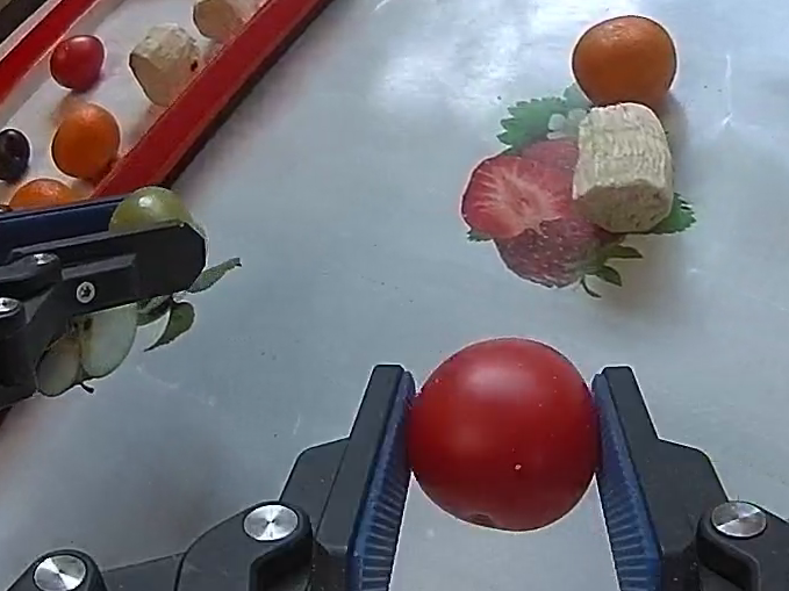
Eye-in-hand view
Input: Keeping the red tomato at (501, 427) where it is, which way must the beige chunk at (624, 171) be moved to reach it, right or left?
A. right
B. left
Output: B.
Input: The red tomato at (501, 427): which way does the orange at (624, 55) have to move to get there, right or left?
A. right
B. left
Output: B.
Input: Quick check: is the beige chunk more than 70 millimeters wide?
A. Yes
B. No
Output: B.
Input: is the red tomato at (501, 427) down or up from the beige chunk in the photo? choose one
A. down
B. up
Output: A.
